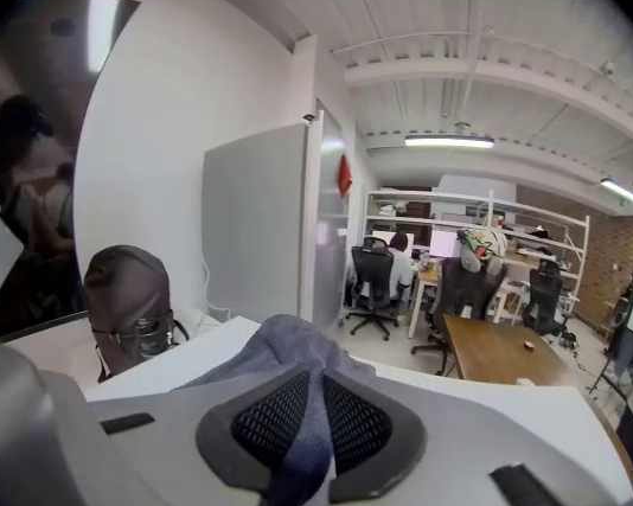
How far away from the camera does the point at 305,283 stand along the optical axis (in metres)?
0.570

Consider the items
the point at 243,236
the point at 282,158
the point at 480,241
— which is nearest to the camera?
the point at 282,158

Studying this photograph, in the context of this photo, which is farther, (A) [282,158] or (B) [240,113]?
(B) [240,113]

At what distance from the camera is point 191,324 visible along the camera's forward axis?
64.0 cm

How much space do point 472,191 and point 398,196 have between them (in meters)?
2.016

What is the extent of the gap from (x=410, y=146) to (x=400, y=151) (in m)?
0.210

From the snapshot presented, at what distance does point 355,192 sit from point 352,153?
28.30 inches

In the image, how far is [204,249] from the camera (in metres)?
0.733

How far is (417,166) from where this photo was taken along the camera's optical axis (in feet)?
9.181

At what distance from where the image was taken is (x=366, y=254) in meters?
1.955

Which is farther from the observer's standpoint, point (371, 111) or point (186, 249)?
point (371, 111)

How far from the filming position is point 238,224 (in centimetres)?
64.3

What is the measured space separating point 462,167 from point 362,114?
189.1cm

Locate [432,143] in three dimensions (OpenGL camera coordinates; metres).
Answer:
(1.526, 1.494, -1.982)

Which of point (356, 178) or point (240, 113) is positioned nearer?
point (240, 113)

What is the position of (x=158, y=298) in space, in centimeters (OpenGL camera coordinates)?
(-45.7, -11.8, -40.3)

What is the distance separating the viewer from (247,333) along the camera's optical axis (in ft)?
0.665

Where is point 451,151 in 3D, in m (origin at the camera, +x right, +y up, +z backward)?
(2.294, 1.817, -2.471)

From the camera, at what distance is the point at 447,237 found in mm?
2097

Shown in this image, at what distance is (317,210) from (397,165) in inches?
126.22

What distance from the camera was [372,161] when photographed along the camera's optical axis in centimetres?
316.2

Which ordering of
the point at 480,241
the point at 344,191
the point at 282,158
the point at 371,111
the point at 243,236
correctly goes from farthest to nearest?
the point at 371,111 > the point at 480,241 > the point at 344,191 > the point at 243,236 > the point at 282,158

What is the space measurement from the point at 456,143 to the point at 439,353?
101.11 inches
